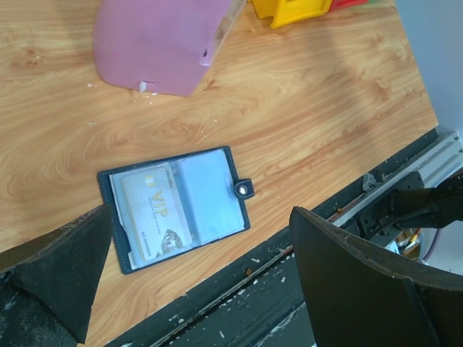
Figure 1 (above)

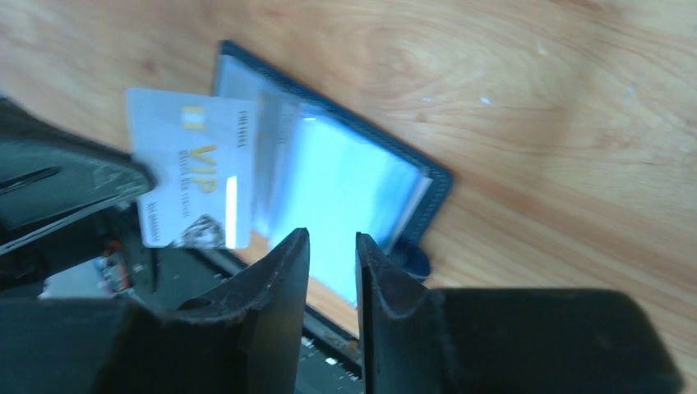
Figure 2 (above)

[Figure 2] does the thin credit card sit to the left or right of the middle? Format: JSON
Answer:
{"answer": "left"}
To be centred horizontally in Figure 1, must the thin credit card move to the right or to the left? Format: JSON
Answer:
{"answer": "right"}
